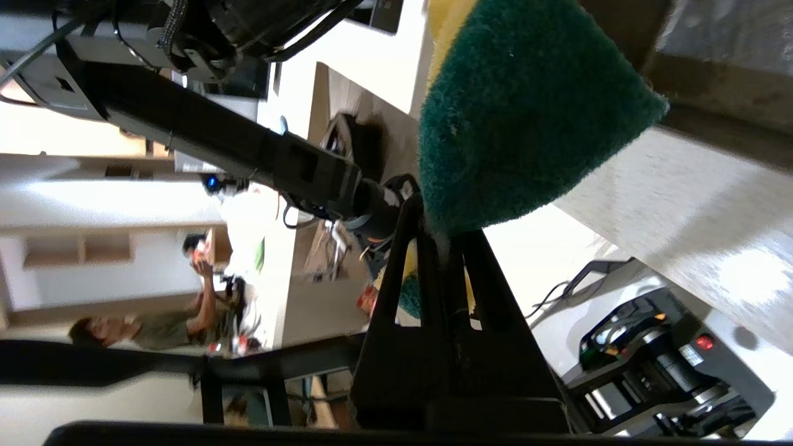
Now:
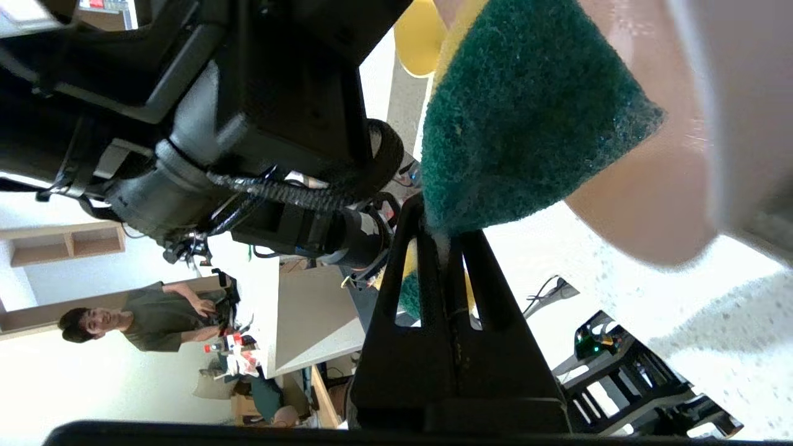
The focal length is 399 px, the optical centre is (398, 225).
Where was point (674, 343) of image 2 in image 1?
[667, 254]
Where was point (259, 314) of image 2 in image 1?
[265, 315]
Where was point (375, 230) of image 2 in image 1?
[396, 203]
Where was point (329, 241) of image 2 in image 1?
[356, 203]
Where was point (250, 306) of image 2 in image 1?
[257, 308]
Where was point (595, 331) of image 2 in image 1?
[599, 340]
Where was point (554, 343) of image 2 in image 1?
[559, 353]
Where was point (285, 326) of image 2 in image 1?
[289, 334]
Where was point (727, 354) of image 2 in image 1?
[711, 253]
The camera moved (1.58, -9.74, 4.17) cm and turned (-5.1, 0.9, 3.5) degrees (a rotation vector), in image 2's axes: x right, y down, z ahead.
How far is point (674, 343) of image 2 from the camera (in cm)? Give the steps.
In image 1: (667, 254)
Lens distortion: small
Corrected for the turn = (667, 254) rotated by (5.1, -0.9, -3.5) degrees = (658, 202)
Parallax in y = 202 - 343 = -141 px
Pixels from centre = 202 - 225 = -23 px
Depth = (focal length * move down - pixels from centre * move ahead) / parallax = (399 * (-9.74) - (-23) * 4.17) / (-141) = (-3886.26 - (-95.91)) / (-141) = -3790.35 / (-141) = 26.9 cm
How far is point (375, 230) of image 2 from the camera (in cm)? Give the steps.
In image 1: (396, 203)
Lens distortion: small
Corrected for the turn = (396, 203) rotated by (5.1, -0.9, -3.5) degrees = (387, 167)
Parallax in y = 167 - 230 = -63 px
Pixels from centre = 167 - 225 = -58 px
Depth = (focal length * move down - pixels from centre * move ahead) / parallax = (399 * (-9.74) - (-58) * 4.17) / (-63) = (-3886.26 - (-241.86)) / (-63) = -3644.4 / (-63) = 57.8 cm
